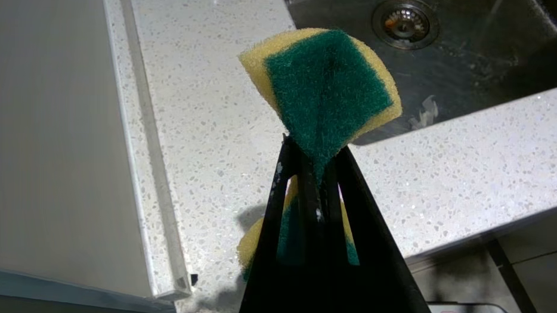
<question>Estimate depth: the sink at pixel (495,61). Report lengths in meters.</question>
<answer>0.611 m.</answer>
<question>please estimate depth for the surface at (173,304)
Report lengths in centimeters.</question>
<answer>24.9 cm.</answer>
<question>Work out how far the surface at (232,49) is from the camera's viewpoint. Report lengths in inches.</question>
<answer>13.6 in.</answer>
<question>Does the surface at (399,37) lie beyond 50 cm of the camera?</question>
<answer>Yes.</answer>
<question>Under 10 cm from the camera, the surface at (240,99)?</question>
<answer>No.</answer>
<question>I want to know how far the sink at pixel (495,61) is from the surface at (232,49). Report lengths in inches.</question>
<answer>18.5 in.</answer>
